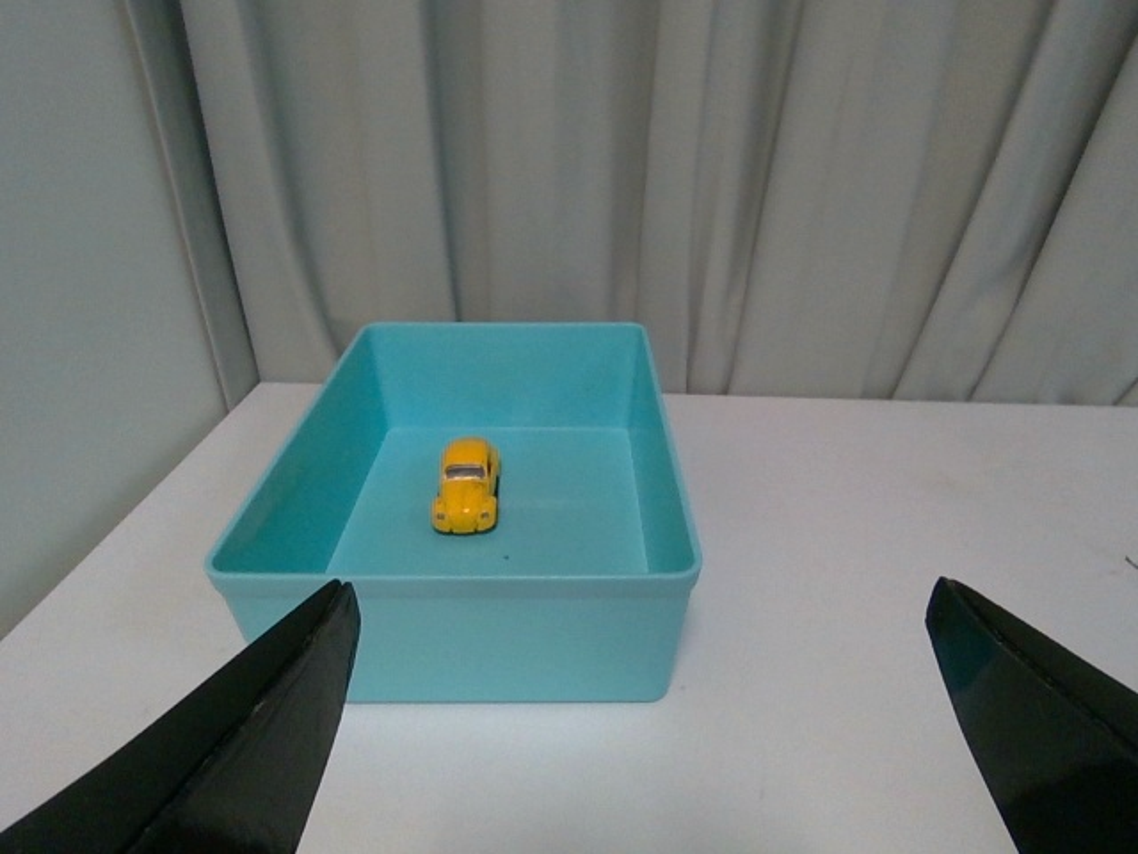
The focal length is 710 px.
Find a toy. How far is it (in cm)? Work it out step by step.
Pixel: (464, 507)
Edge pixels: (440, 484), (497, 486)
Size in the image = sqrt((497 - 440)**2 + (486 - 484)**2) = 57 px
Physical size ~ 4.2 cm
Depth = focal length * physical size / size in the image = 710 * 4.2 / 57 = 52.3 cm
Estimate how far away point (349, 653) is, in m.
0.097
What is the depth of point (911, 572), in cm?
49.4
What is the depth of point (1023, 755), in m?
0.083
